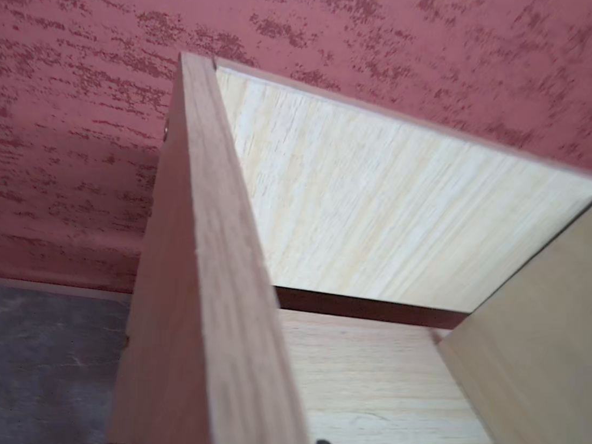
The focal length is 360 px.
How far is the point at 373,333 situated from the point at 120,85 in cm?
30.4

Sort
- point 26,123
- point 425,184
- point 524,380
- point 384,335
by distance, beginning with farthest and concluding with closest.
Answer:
point 26,123 → point 384,335 → point 524,380 → point 425,184

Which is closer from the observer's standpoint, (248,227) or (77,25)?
(248,227)

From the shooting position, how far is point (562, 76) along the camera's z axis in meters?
0.472

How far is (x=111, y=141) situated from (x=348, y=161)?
30.7 cm

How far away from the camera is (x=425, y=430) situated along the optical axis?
195 millimetres

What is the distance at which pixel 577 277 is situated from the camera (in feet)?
0.657

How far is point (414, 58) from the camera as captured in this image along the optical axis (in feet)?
1.339

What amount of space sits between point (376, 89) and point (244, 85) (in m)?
0.320

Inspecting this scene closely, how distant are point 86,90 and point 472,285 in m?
0.350

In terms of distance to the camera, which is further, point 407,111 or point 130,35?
point 407,111

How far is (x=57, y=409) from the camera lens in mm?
317

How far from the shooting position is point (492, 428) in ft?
0.696

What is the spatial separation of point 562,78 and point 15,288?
2.198 feet

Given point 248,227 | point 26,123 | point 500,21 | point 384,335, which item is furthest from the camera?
point 500,21

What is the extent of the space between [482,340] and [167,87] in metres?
0.321

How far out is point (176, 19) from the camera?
0.320m

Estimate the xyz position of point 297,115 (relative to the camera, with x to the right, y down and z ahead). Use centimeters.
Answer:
(-0.1, -3.5, 13.5)

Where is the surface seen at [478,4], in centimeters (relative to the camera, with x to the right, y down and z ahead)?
(16.0, -18.5, 39.5)

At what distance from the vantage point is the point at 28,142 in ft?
1.103

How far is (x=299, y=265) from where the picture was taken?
0.178 metres

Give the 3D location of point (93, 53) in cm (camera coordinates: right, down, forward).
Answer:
(-18.5, -14.5, 31.3)

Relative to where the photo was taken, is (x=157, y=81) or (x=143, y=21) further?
(x=157, y=81)
